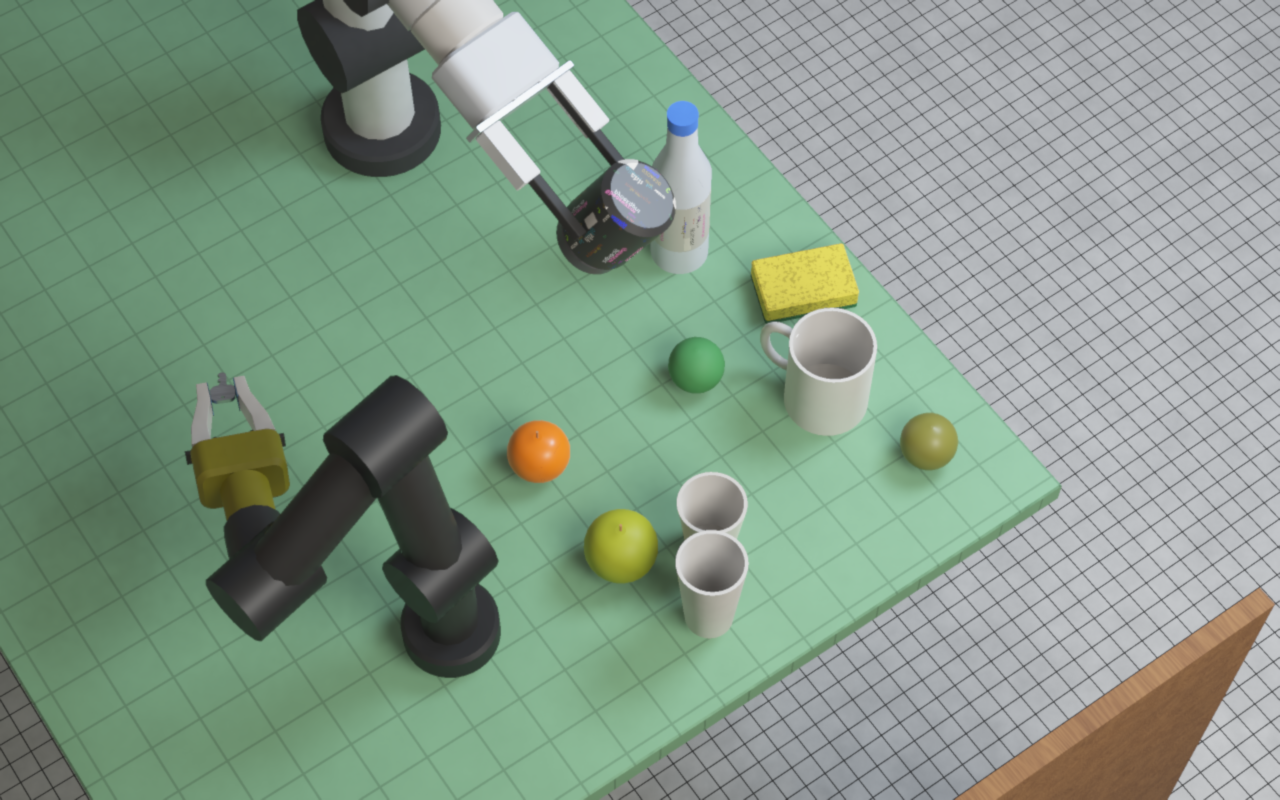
Tell me how far into the scene the cup @ (711, 504) sits, measured from the camera. Measure in m. Use a full sentence.
As far as I can tell, the cup @ (711, 504) is 2.19 meters from the camera.
Quick one: depth of the ball @ (929, 441) in m? Use a full sentence.
The image puts the ball @ (929, 441) at a depth of 2.21 meters.
depth check: the key @ (222, 391) vs the spot at (1257, 581), which is farther
Use a full sentence.
Of the key @ (222, 391) and the spot at (1257, 581), the more remote from the camera is the spot at (1257, 581).
For this image, determine the depth of the spot at (530, 469). Measure in m. Use a full sentence.
From the lens, the spot at (530, 469) is about 2.21 meters away.
How far away does the spot at (851, 368) sit from the point where this was shot in m? Use a full sentence.
Measured from the camera, the spot at (851, 368) is 2.30 meters away.
How far does the spot at (408, 615) lie from the point of view of this shot in m? Use a full sentence.
As far as I can tell, the spot at (408, 615) is 2.14 meters from the camera.
